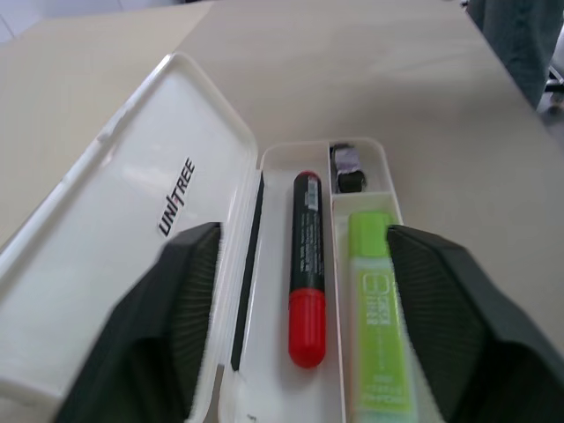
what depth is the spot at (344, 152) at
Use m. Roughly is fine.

0.25

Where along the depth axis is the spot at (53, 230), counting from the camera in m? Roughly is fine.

0.11

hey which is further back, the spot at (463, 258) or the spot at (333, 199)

spot at (333, 199)

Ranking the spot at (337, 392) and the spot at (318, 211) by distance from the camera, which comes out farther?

spot at (318, 211)

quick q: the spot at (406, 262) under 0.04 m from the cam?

no

